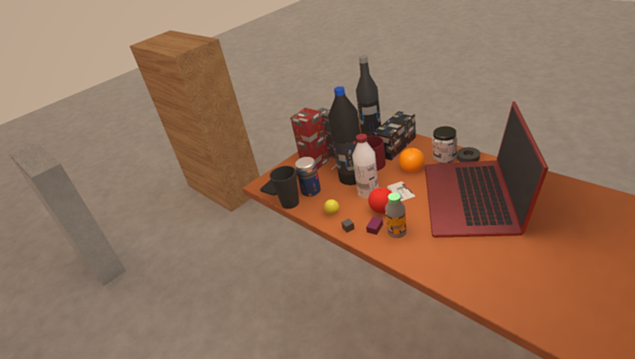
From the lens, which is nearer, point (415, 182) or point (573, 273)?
point (573, 273)

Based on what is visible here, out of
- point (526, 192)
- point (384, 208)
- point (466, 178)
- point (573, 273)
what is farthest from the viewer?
point (466, 178)

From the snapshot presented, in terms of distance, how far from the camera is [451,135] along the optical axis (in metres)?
1.317

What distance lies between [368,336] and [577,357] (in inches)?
40.69

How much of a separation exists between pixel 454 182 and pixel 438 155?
0.129 meters

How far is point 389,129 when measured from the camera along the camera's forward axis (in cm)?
142.1

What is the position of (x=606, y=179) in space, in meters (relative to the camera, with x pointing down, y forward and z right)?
(0.002, 2.269, 1.522)

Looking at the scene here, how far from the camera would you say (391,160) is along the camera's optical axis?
143.4 centimetres

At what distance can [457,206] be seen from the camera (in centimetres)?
118.1

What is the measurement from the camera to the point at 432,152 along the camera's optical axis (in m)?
1.394

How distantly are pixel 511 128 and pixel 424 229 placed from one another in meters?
0.379

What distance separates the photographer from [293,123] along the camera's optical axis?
1.396 metres

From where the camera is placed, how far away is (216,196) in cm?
262.4

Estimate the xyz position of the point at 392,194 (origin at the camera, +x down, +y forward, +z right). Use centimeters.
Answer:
(3.9, 109.6, 18.9)

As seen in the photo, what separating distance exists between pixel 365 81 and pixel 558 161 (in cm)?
159.9

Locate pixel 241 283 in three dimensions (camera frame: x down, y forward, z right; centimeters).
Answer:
(50.7, 210.9, -37.1)

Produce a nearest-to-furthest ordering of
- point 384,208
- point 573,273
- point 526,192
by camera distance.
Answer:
point 573,273, point 526,192, point 384,208

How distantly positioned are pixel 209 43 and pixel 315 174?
1185mm

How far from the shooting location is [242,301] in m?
2.012

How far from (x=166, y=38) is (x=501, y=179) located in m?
1.896

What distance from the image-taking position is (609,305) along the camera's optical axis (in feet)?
2.895

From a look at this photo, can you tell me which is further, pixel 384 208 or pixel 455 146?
pixel 455 146
